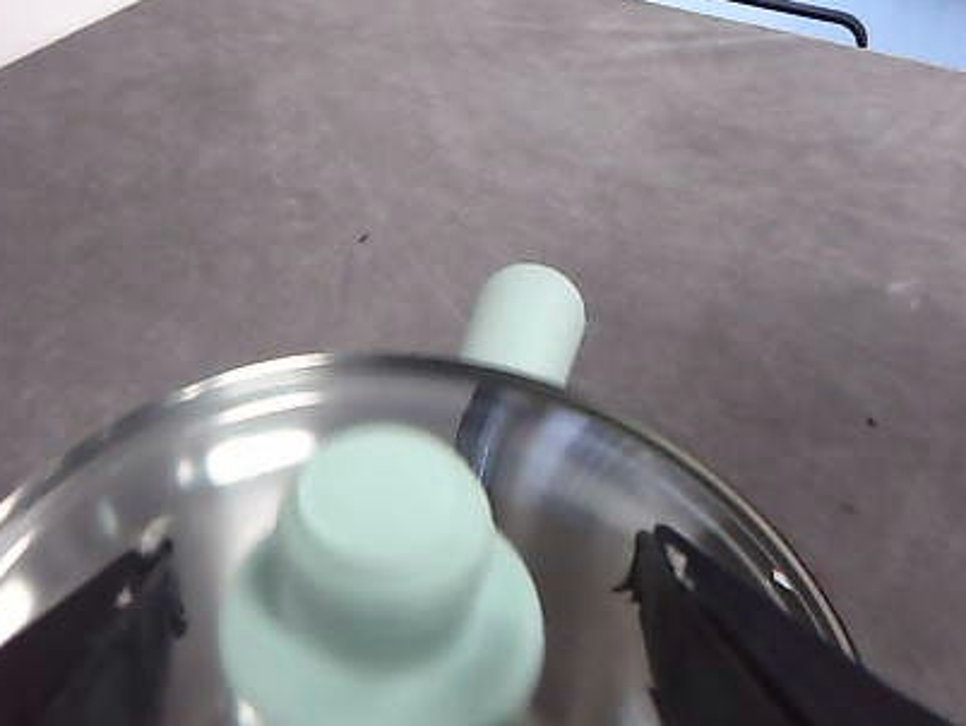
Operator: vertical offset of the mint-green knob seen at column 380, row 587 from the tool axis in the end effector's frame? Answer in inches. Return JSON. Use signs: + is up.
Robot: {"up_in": -0.7}
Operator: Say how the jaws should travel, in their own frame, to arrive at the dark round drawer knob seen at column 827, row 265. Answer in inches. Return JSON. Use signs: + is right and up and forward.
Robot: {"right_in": null, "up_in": null, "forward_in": null}
